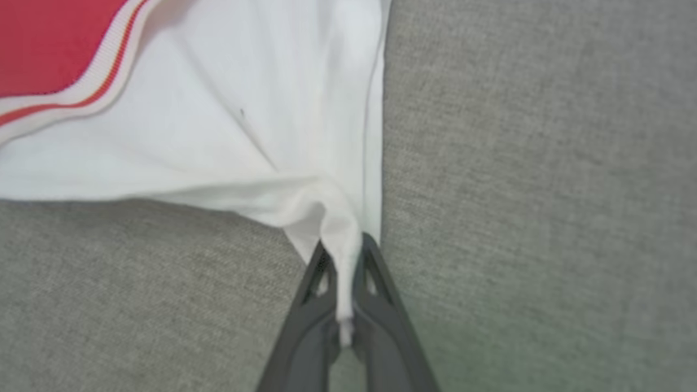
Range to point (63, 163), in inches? Maybe 5.9 inches.
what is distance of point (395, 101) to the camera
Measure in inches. It's about 5.6 inches away.
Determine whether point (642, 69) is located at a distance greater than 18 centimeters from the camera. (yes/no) no
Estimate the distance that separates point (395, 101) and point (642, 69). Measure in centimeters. Around 8.4 centimeters.
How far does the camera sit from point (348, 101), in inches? Point (348, 101) sits about 5.6 inches away.
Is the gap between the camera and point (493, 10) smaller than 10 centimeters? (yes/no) no
